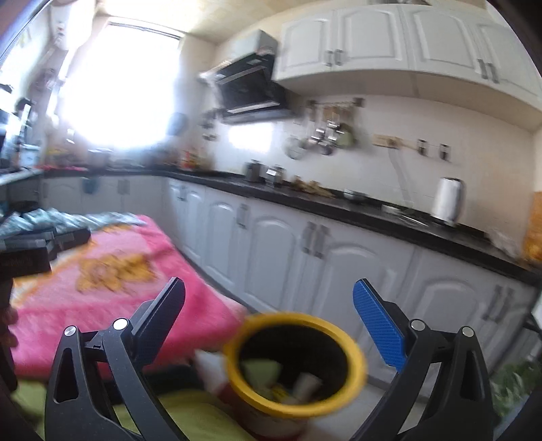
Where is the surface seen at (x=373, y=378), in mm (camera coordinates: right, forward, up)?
(452, 626, -673)

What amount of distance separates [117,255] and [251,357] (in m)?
0.442

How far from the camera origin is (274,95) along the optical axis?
4.522 feet

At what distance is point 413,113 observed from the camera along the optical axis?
889 mm

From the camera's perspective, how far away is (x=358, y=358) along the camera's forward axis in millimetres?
322

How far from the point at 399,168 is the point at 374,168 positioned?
16.3 cm

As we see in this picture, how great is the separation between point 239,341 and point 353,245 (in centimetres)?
51.4

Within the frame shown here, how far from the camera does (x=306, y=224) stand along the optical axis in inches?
32.46

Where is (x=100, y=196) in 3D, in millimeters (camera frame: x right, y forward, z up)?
(-1455, 1338, 228)

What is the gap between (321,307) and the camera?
0.798m

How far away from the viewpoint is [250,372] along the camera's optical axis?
0.388m

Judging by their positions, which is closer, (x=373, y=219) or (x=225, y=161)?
(x=373, y=219)

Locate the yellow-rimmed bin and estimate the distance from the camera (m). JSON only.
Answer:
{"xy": [296, 365], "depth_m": 0.446}

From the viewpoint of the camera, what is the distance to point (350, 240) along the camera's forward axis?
0.703 meters

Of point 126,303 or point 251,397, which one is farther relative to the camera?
point 126,303

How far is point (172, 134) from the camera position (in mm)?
2184

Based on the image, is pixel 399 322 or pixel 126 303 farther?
pixel 126 303

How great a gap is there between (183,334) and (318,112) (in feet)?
4.960
